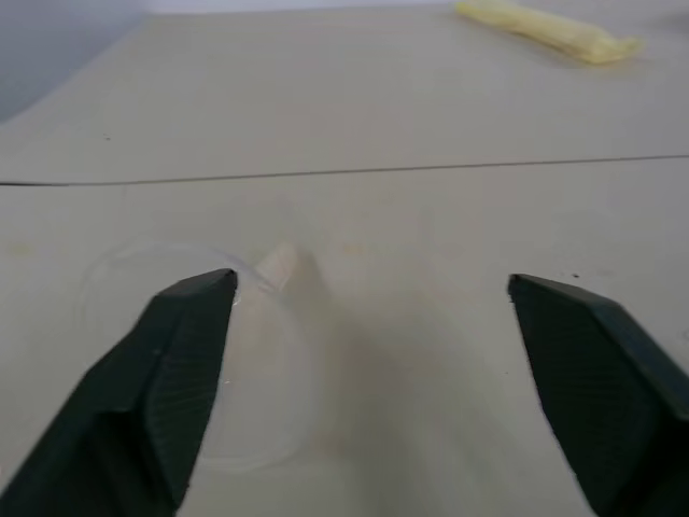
(1) Is there a pale yellow packet in view? (yes/no)
Solution: yes
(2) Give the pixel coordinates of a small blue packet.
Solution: no small blue packet in view
(3) How far is pixel column 337, row 474 located from pixel column 605, row 56 (centimetres)? Round it. Just the number.
Solution: 39
